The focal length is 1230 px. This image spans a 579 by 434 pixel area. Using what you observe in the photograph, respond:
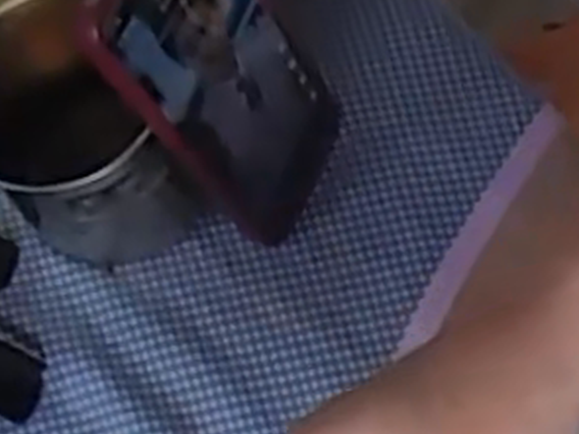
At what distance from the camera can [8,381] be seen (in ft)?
1.808

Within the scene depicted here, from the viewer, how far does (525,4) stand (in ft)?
5.182

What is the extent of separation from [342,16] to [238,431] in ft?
0.684

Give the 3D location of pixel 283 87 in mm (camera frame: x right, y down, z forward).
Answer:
(-2, -56, 542)

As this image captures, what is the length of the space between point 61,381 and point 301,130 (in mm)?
154

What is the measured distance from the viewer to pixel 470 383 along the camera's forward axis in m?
0.302

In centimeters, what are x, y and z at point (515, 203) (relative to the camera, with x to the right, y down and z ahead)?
(10.3, -0.6, 55.6)

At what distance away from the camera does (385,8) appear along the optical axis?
2.006ft

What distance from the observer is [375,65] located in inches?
23.50

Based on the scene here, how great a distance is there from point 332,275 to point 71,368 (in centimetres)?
12.3

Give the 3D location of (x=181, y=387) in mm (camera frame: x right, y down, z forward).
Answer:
(-47, 76, 545)

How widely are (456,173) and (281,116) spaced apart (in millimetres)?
88

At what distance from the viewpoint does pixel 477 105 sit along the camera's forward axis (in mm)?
586

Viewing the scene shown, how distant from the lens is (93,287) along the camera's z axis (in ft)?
1.874

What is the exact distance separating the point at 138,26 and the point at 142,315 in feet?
0.507

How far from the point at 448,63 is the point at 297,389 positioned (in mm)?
180

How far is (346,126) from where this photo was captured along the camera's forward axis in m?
0.582

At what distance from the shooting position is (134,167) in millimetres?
506
